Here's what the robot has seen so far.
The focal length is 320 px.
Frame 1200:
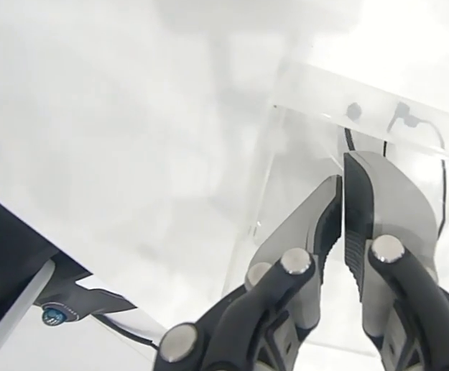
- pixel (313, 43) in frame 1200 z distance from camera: 0.11 meters
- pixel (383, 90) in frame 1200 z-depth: 0.11 meters
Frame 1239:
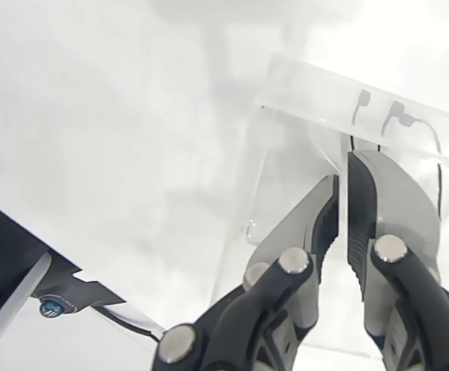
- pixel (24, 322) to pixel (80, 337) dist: 0.19 meters
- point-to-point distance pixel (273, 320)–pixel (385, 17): 0.10 meters
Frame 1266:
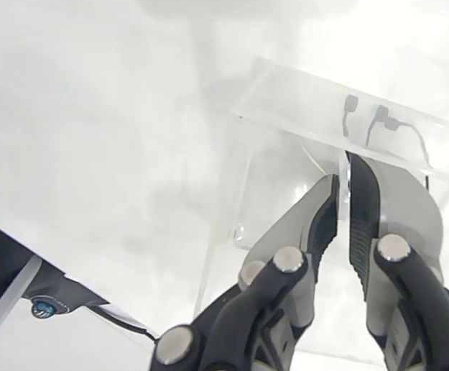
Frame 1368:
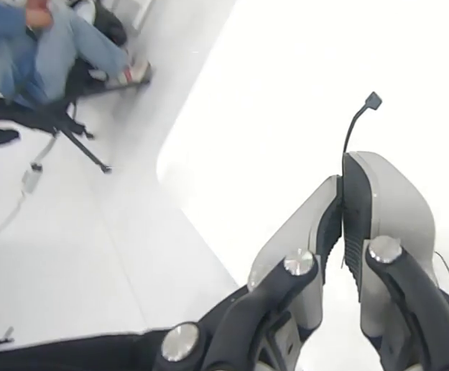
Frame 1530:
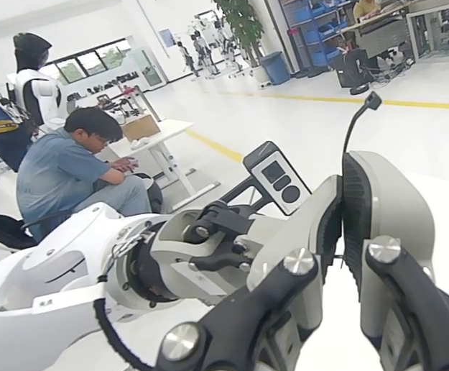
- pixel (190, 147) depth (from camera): 4.48 meters
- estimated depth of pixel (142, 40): 7.18 meters
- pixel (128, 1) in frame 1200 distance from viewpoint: 0.12 meters
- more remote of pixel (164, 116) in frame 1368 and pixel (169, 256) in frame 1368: Pixel (164, 116) in frame 1368
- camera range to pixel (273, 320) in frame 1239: 0.08 meters
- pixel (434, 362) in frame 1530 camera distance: 0.05 meters
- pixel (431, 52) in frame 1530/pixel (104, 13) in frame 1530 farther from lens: Pixel (104, 13) in frame 1530
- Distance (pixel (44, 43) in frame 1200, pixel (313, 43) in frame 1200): 0.10 meters
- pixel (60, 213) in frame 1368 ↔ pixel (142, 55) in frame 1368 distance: 1.44 meters
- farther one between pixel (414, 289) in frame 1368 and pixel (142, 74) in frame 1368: Pixel (142, 74) in frame 1368
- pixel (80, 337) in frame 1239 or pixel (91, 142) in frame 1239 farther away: Pixel (80, 337) in frame 1239
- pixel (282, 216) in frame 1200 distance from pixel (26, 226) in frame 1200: 0.55 meters
